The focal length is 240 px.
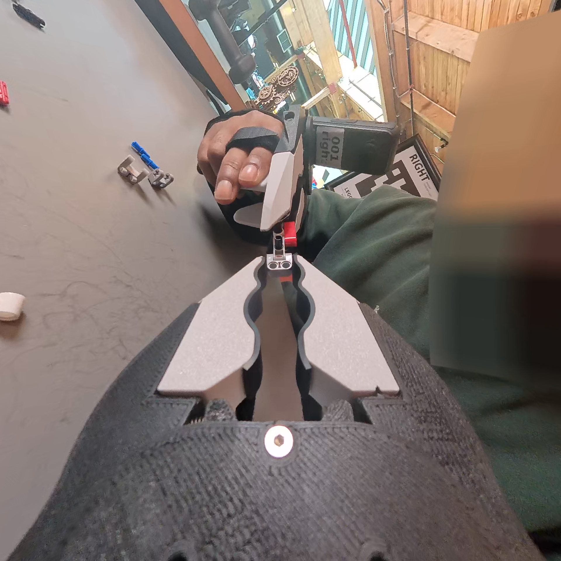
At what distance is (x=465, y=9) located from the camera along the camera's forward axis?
2951 mm

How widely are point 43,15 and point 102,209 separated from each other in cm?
18.2

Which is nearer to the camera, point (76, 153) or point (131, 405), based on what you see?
point (131, 405)

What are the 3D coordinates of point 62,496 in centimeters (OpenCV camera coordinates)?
(-4.2, 4.2, 4.5)

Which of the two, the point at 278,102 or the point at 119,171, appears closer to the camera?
the point at 119,171

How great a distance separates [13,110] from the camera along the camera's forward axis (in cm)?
12.9

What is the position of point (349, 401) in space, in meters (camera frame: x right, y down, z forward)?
(0.018, 0.032, 0.063)

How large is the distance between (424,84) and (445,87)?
54.9 cm

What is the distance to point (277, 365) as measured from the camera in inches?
10.03

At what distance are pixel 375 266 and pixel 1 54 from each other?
38.2cm

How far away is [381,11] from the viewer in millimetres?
3843

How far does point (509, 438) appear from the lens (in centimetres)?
21.4

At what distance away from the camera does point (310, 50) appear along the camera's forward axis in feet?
15.78

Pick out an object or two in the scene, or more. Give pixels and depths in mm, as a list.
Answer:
- white cap (10, 305): 87 mm
- grey table (76, 242): 126 mm

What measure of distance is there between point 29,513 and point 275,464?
90mm

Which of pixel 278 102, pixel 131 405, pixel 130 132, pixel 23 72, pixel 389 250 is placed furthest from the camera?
pixel 278 102

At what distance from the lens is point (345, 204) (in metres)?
0.44

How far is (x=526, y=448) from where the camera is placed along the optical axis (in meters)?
0.21
